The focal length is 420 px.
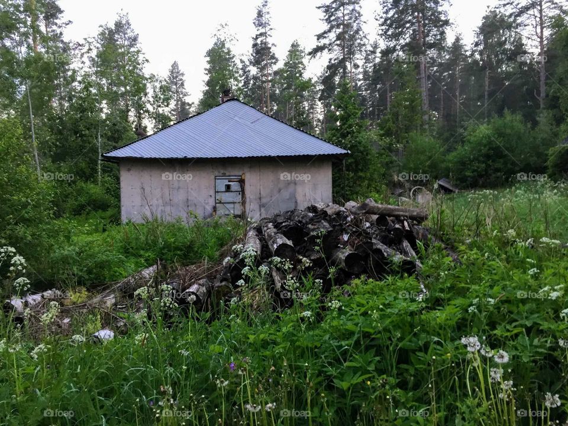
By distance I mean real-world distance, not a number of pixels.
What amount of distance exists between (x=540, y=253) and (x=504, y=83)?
149ft

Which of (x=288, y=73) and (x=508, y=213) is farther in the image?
(x=288, y=73)

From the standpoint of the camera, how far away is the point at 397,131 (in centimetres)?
3572

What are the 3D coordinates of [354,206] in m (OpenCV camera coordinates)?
(1.48, -0.14, 8.72)

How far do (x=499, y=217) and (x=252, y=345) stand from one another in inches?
214

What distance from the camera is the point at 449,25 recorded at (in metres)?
35.7

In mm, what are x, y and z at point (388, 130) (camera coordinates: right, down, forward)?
(8876, -7015, 35344)

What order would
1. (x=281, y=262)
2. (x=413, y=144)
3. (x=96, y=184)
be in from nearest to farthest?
(x=281, y=262), (x=96, y=184), (x=413, y=144)

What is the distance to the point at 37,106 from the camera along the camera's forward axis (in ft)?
79.6

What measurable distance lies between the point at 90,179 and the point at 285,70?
21.9 meters

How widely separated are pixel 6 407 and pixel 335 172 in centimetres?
1912

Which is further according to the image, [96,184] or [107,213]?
[96,184]

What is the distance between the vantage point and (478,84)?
46938 mm

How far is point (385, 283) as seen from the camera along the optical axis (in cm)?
389

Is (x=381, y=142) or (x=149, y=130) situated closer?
(x=381, y=142)

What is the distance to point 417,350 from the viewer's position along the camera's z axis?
9.41 feet

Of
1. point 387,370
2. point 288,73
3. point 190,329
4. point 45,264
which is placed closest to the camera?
point 387,370

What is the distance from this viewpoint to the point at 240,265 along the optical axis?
5.93 metres

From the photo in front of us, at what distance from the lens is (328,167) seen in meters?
15.5

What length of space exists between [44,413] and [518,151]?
32.5m

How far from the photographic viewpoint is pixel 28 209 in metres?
7.08

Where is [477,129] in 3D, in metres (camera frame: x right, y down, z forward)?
(14.59, -6.30, 31.31)

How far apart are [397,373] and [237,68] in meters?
42.7
